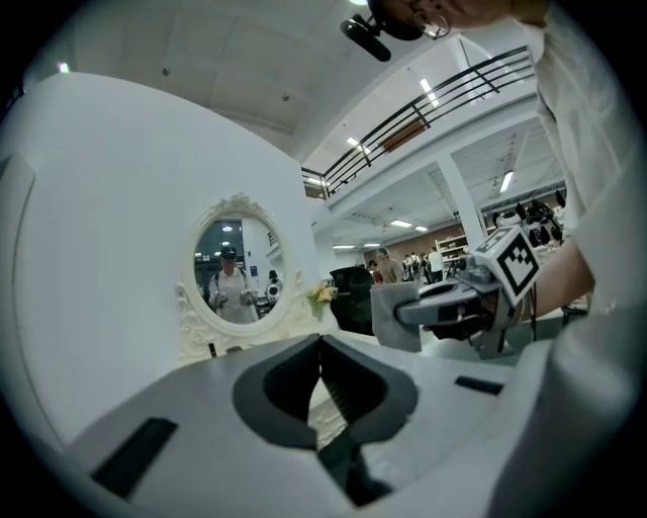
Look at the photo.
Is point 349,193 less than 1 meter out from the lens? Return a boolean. false
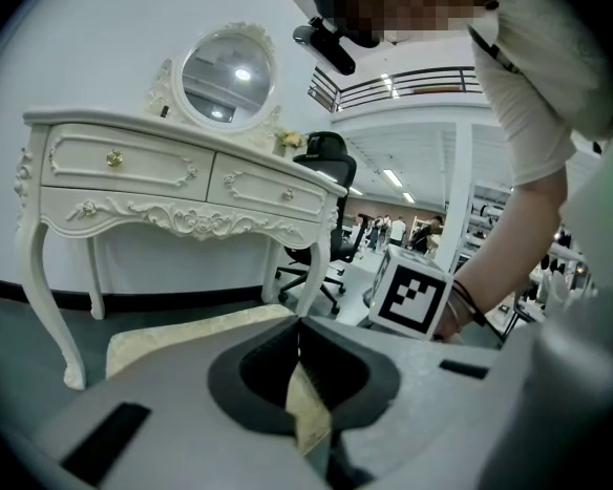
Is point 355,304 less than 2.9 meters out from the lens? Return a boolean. true
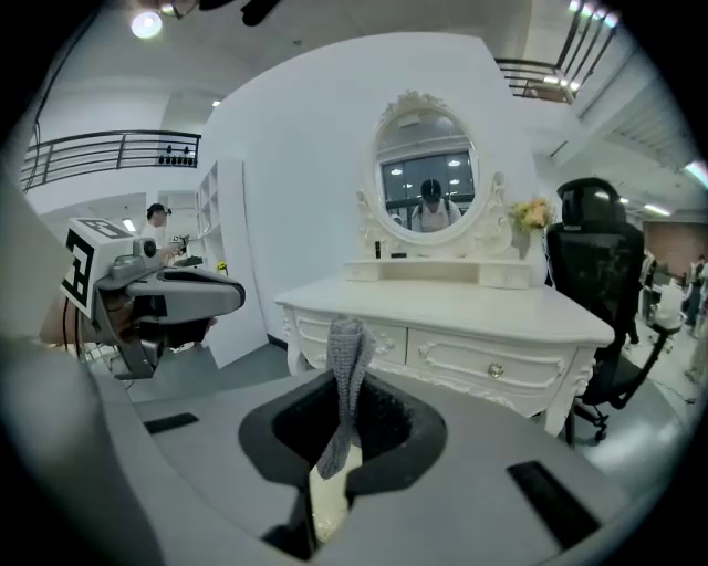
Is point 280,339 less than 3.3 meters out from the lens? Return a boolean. true
